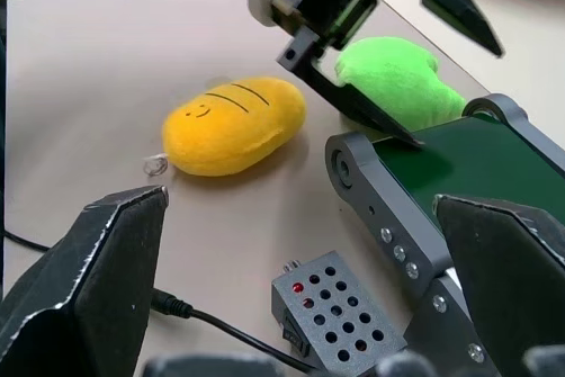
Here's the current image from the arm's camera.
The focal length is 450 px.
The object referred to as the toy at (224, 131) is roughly 103mm long.
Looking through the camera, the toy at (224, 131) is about 289mm away.
